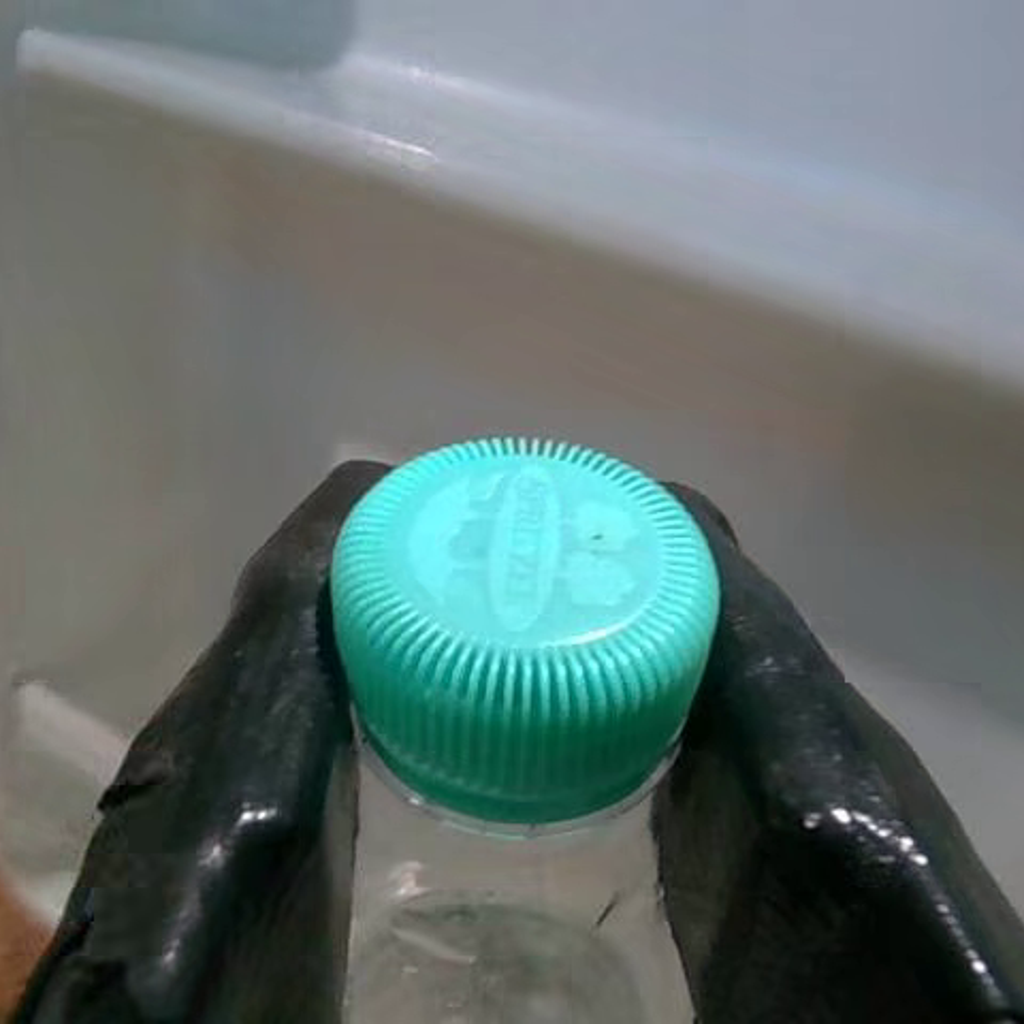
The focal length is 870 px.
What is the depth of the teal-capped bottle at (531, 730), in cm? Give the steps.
Physical size ≈ 2.5 cm
Edge pixels: (361, 730), (679, 730)
Apparent size = 679 − 361 = 318 px
Depth = focal length × physical size ÷ apparent size = 870 × 2.5 ÷ 318 = 6.8 cm
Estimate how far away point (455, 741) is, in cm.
6.4
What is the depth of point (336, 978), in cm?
6.8
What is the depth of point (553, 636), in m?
0.063
